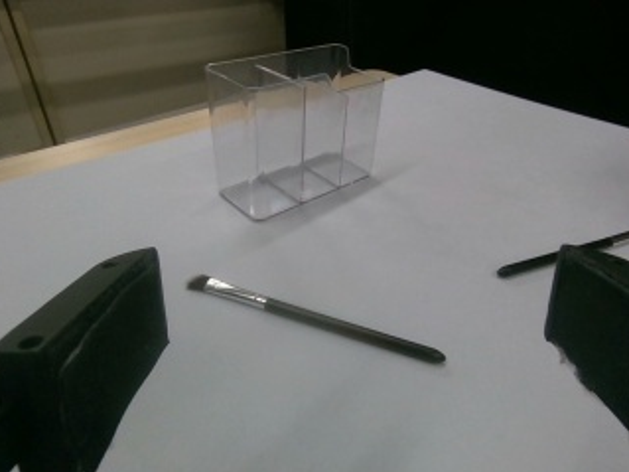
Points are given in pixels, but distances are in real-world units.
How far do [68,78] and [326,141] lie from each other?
130.0 centimetres

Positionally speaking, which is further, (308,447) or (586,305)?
(308,447)

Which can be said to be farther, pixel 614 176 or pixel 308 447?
pixel 614 176

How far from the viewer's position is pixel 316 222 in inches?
12.68

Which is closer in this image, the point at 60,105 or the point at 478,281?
the point at 478,281

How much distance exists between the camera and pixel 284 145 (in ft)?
0.970

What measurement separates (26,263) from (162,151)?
17.0 centimetres

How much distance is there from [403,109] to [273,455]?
44.0 cm

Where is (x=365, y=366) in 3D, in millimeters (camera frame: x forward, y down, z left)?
(220, 67, -26)

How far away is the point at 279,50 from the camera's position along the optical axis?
1.799 meters

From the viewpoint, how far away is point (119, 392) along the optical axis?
74 mm

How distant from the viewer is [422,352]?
0.224 m

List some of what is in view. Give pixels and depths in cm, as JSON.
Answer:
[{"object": "organizer", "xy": [294, 127], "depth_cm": 29.4}]

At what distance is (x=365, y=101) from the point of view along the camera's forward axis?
1.077 ft

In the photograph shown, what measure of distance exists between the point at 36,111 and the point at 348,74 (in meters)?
1.271

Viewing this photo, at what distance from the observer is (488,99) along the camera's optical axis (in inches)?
22.10

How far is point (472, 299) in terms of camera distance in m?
0.263

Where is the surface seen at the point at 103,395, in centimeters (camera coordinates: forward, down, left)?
(6.9, 2.6, 3.4)
